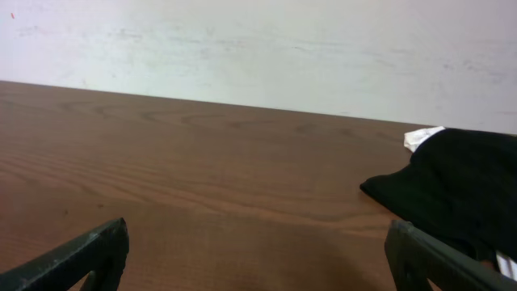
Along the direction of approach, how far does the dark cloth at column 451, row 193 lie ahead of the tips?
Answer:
0.222 meters
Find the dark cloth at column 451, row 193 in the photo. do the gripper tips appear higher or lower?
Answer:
lower
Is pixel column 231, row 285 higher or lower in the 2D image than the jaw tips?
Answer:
lower
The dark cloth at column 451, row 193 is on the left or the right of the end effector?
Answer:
right
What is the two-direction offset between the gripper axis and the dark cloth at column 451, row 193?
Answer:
right 0.262 meters, down 0.135 meters
